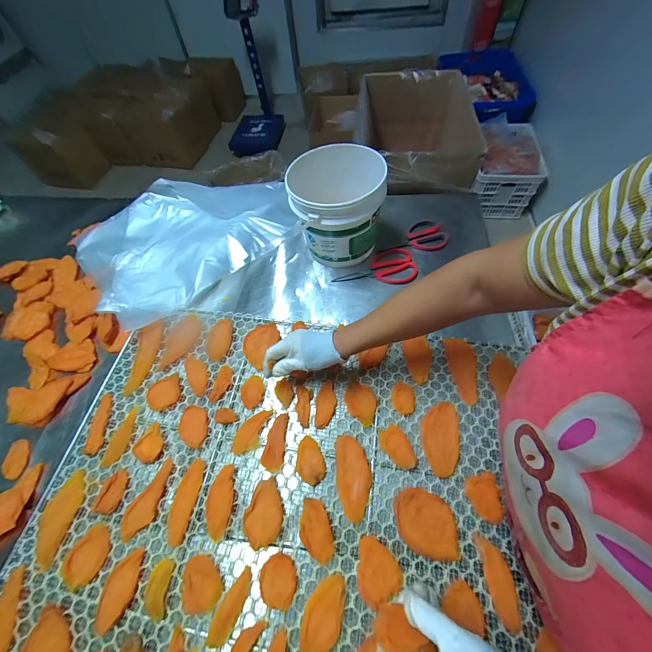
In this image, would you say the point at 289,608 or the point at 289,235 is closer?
the point at 289,608

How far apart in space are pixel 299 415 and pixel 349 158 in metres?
0.511

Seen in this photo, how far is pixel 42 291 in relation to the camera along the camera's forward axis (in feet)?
2.161

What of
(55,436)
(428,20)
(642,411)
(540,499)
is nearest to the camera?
(642,411)

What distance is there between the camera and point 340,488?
16.97 inches

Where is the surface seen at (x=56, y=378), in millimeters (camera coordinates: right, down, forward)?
(-534, 104, 565)

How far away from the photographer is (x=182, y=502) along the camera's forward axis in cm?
44.0

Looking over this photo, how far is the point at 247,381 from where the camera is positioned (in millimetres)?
527

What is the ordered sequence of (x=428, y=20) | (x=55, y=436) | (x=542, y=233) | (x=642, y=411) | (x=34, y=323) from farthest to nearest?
(x=428, y=20) > (x=34, y=323) > (x=55, y=436) > (x=542, y=233) > (x=642, y=411)

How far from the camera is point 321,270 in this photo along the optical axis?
66.6cm

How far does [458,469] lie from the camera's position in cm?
43.7

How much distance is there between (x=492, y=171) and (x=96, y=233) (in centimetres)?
153.2

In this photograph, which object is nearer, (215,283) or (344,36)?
(215,283)

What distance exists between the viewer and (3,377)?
61.3 cm

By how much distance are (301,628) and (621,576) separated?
0.362 metres

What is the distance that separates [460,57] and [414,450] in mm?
2091

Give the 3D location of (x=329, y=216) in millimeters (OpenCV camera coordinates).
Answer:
(7, -202, 528)

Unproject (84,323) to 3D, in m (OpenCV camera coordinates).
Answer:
(-0.523, -0.005, 0.618)

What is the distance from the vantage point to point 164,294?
24.75 inches

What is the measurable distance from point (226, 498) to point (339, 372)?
268mm

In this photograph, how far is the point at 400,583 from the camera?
379mm

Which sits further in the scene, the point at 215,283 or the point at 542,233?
the point at 215,283

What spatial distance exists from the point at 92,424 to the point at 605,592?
0.678 m
